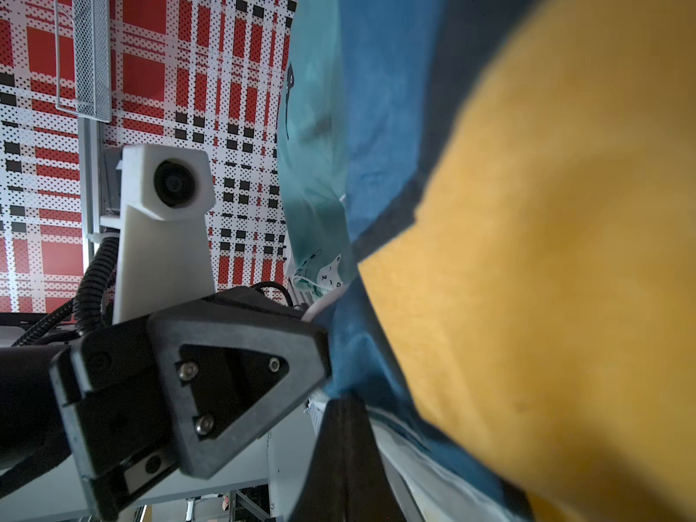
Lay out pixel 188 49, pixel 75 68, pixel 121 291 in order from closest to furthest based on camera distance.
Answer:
pixel 121 291 → pixel 75 68 → pixel 188 49

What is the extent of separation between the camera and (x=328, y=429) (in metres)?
0.078

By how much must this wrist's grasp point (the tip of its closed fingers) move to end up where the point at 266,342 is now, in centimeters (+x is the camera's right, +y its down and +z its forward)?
(-2.6, -2.3, 0.7)

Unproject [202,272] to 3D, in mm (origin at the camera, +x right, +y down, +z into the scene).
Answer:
(-78, 6, 154)

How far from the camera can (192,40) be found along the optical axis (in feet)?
1.892

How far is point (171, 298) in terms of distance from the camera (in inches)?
5.59

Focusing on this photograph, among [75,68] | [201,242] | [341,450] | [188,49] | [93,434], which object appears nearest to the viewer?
[341,450]

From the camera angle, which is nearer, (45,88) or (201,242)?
(201,242)

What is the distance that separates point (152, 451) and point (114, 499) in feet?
0.054

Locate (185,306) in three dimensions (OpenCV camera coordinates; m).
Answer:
(-0.071, 0.018, 0.124)

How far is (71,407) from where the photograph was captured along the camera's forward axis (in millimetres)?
104

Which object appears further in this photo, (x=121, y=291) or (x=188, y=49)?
(x=188, y=49)

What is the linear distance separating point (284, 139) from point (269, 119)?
0.389 metres

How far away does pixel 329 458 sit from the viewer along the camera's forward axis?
6.9 centimetres

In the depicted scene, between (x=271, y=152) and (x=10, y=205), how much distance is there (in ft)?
1.651

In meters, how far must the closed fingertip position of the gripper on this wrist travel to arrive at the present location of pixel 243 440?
0.044

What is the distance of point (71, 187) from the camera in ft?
1.818

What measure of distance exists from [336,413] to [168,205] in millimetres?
119

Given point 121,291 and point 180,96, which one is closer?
point 121,291

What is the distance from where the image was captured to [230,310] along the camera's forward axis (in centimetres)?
11.7

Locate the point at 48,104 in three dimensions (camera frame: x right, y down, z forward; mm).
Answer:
(-550, -268, 513)

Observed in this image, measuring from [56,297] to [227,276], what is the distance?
33.6cm

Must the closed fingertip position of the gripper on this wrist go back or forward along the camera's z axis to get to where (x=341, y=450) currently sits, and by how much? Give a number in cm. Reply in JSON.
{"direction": "back", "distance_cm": 2.4}

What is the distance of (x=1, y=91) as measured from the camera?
1.601ft

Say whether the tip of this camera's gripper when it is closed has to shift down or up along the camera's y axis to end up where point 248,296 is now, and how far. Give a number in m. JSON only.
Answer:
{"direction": "up", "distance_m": 0.034}

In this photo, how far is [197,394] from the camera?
0.116m

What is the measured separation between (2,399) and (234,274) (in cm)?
61.1
